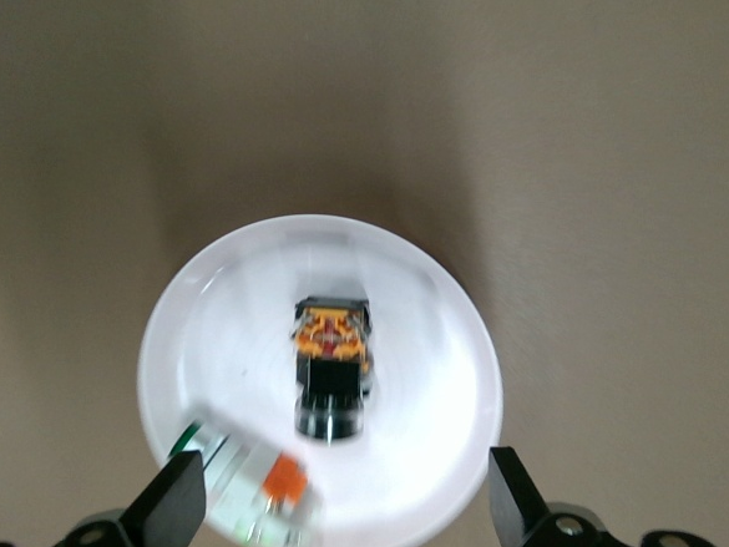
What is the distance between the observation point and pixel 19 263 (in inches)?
10.60

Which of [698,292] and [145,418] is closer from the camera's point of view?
[698,292]

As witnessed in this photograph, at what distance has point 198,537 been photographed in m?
0.28

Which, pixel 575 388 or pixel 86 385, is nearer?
pixel 575 388

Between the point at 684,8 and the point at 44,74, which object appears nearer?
the point at 684,8

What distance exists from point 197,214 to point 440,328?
13.8 cm

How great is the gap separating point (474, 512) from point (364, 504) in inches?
2.37

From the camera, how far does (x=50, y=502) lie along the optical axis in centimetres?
29.0

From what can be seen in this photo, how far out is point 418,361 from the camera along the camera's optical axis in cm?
24.5

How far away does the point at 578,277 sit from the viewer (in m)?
0.23

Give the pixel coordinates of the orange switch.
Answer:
(330, 365)

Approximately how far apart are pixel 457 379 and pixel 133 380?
0.587ft

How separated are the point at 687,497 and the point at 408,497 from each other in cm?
14.6

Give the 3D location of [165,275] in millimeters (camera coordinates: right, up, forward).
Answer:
(-106, -1, 260)

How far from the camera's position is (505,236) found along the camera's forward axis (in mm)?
236

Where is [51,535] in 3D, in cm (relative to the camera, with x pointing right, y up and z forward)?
(-19.0, -15.9, 29.3)

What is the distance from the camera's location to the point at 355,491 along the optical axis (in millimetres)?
261

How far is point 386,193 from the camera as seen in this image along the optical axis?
240 millimetres
